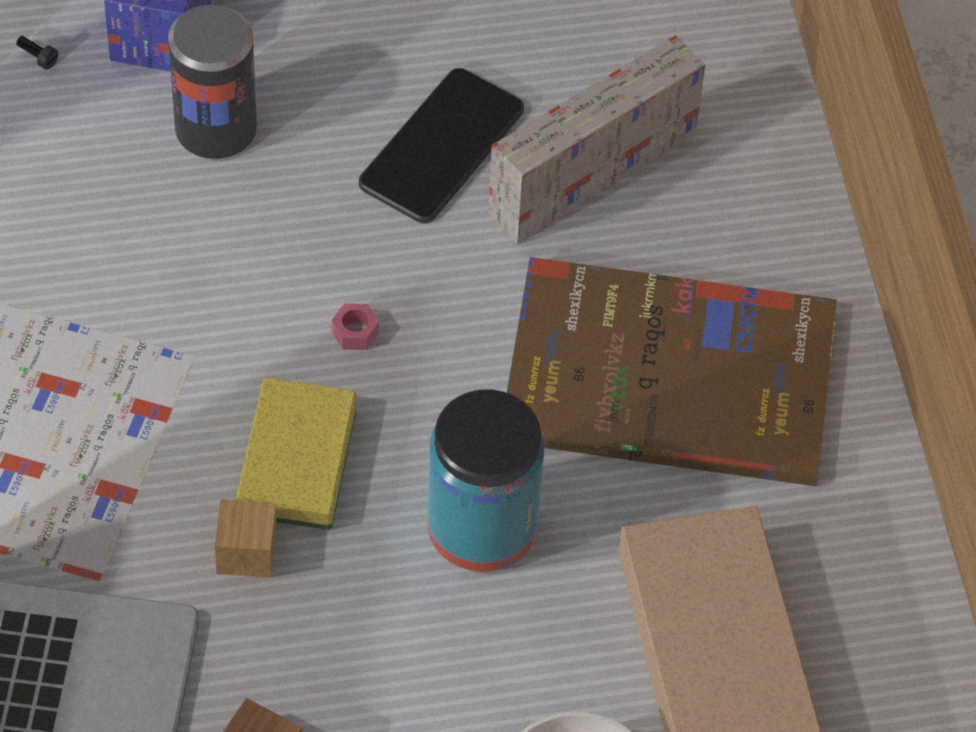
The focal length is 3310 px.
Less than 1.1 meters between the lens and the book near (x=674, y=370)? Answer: no
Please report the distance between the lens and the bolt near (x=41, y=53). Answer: about 2.70 meters
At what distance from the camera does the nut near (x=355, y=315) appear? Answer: about 2.58 meters
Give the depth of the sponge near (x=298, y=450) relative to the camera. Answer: about 2.48 meters
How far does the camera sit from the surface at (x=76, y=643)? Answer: about 2.40 meters
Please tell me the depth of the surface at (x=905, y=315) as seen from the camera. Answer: about 2.53 meters
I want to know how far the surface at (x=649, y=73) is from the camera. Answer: about 2.61 meters
